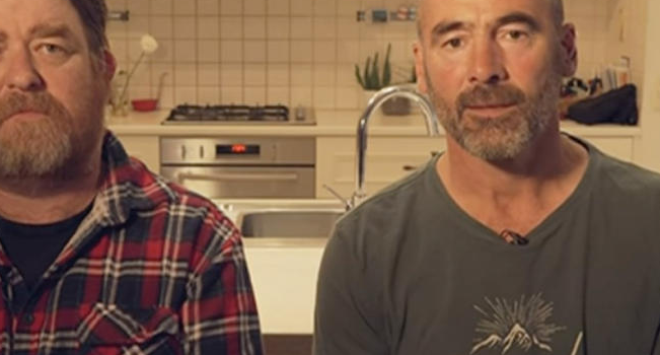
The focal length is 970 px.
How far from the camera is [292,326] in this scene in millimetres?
1494

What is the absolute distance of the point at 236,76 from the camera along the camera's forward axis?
4194 mm

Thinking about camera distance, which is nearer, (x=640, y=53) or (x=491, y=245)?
(x=491, y=245)

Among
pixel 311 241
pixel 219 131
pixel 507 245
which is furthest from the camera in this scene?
pixel 219 131

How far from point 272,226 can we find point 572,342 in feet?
4.34

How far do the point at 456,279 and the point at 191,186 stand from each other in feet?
8.04

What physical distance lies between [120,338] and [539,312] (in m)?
0.55

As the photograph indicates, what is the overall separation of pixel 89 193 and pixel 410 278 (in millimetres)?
467

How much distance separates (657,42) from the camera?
3651mm

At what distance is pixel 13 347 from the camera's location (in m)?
1.24

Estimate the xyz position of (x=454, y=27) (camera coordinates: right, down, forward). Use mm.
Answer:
(165, -198, 1286)

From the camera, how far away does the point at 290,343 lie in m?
1.48

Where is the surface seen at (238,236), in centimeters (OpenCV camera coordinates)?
(-13, 8, 135)

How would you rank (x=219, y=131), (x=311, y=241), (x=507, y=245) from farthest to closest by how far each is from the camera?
(x=219, y=131) → (x=311, y=241) → (x=507, y=245)

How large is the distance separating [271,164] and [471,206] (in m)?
2.37

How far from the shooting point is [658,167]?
3.73 m

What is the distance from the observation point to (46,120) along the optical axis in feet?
4.17

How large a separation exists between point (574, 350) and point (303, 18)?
3.05m

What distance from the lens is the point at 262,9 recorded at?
4.15 m

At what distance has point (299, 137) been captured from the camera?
367 centimetres

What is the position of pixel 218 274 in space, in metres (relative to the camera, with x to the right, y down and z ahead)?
(-0.15, 0.13, 1.30)

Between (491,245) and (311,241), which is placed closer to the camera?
(491,245)

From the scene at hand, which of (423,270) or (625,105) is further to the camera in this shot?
(625,105)
